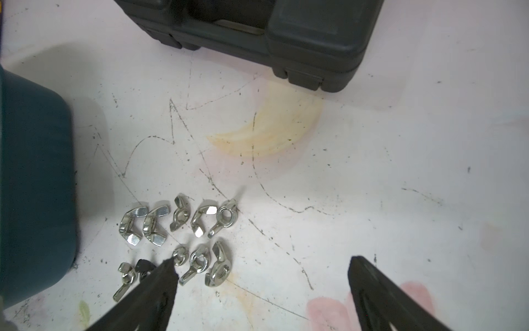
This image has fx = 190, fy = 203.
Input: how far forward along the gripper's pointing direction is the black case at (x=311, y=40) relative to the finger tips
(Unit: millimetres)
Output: 83 mm.
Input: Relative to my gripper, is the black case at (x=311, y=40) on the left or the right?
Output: Right.
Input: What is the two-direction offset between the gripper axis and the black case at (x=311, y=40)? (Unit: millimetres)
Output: Right 32 mm and up 100 mm.
